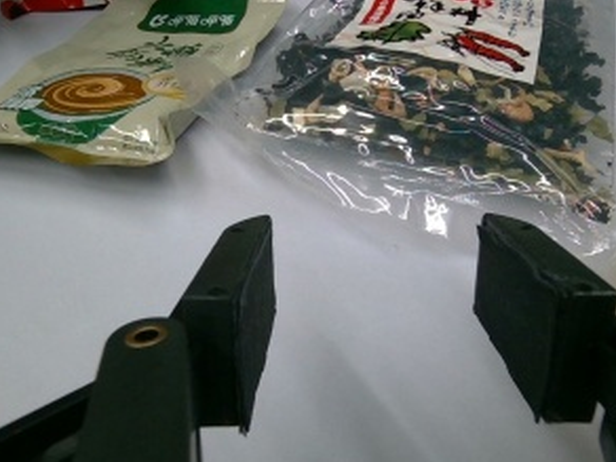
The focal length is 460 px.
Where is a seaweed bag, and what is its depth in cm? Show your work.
Location: (425, 100)
Edges: (203, 104), (610, 111)
Size in pixels = sqrt((610 - 203)^2 + (111 - 104)^2) = 407 px
Actual size: about 18.4 cm
Distance = focal length * actual size / size in pixels = 460 * 18.4 / 407 = 20.8 cm
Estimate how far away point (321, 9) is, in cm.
26.8
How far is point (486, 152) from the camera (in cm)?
18.2
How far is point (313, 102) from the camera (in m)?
0.202
